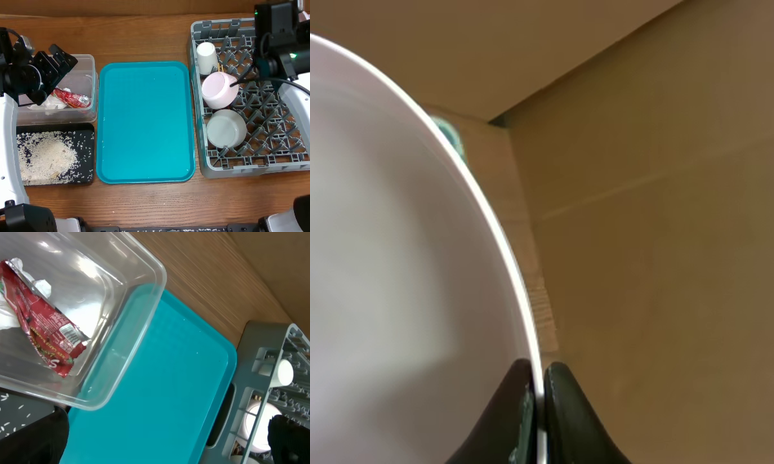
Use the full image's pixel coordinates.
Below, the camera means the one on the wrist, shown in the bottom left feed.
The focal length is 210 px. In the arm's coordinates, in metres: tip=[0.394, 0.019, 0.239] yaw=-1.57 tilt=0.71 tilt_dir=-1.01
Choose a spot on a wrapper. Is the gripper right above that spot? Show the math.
Wrapper: at (42, 329)
Spot straight below the gripper: (69, 359)
Gap right in the picture ≈ -0.029 m
Gap up in the picture ≈ 0.039 m
Picture right, in the arm's axes = (cos(yaw), sin(yaw)) = (cos(-1.57), sin(-1.57)) = (0.001, -1.000)
Picture up, in the arm's axes = (-sin(yaw), cos(yaw)) = (1.000, 0.001)
Move = gap right · picture right + gap up · picture up = -0.029 · (0.001, -1.000) + 0.039 · (1.000, 0.001) = (0.039, 0.029) m
New position = tip + move = (0.394, 0.019) + (0.039, 0.029) = (0.433, 0.048) m
Distance to move = √(0.039² + 0.029²) = 0.049 m
Lined up (within 0.02 m)? 0.049 ≥ 0.02, so no
